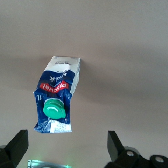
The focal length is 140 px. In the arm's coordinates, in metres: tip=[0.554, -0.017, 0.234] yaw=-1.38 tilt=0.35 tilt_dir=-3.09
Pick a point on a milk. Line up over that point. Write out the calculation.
Milk: at (58, 101)
Where the gripper would land: (75, 85)
Error right in the image: about -0.020 m
Error up in the image: about 0.015 m (measured in the arm's xy plane; from this camera angle, the point appears below the landing spot)
Image right, in the arm's axes = (cos(yaw), sin(yaw)) = (cos(-1.38), sin(-1.38)) = (0.190, -0.982)
Image up, in the arm's axes = (-sin(yaw), cos(yaw)) = (0.982, 0.190)
Move = error right * image right + error up * image up = -0.020 * (0.190, -0.982) + 0.015 * (0.982, 0.190) = (0.011, 0.022) m
Target = tip + move = (0.554, -0.017) + (0.011, 0.022) = (0.565, 0.005) m
Length of the move = sqrt(0.011^2 + 0.022^2) = 0.025 m
Lined up before the move (within 0.02 m)? 0.025 >= 0.02, so no
